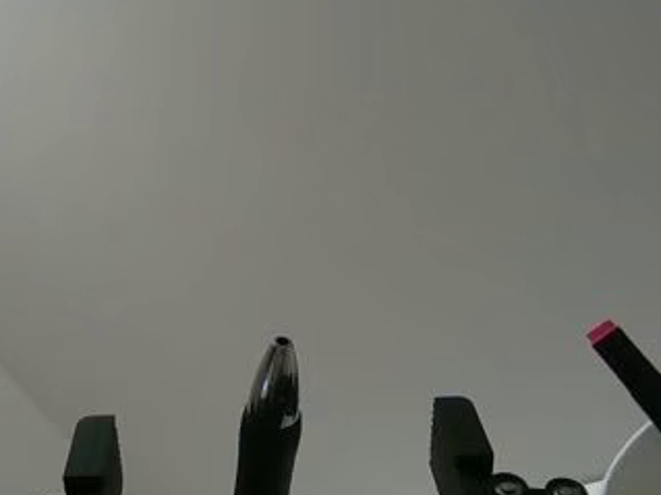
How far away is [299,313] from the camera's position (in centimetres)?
61.2

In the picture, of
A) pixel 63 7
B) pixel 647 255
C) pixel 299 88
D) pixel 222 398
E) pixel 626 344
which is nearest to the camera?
pixel 626 344

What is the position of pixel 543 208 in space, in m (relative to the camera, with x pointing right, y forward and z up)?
(0.117, 0.461, 0.022)

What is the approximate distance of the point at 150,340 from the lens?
0.72 m

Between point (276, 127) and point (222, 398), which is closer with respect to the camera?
point (276, 127)

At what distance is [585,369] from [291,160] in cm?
22.2

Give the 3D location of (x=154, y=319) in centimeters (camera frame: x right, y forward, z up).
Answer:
(-15.1, 69.2, -6.2)

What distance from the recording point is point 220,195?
57.8cm

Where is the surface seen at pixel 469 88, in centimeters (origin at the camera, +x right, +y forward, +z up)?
(7.3, 43.9, 8.6)

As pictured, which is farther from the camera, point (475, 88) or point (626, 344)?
point (475, 88)

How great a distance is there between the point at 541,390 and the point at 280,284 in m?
0.19

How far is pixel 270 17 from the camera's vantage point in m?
0.47

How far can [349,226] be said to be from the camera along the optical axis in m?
0.54

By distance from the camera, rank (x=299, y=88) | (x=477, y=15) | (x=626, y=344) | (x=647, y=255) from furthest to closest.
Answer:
(x=299, y=88)
(x=647, y=255)
(x=477, y=15)
(x=626, y=344)

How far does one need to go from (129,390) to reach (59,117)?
1.009ft

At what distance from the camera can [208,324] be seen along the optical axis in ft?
2.17

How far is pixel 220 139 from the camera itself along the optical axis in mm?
547

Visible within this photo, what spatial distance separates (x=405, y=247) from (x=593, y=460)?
0.18 meters

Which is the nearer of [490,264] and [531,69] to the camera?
[531,69]

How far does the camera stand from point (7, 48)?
1.906 ft

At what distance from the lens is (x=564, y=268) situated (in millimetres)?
478

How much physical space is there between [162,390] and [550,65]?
1.613ft

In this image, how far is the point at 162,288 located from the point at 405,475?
0.792 feet
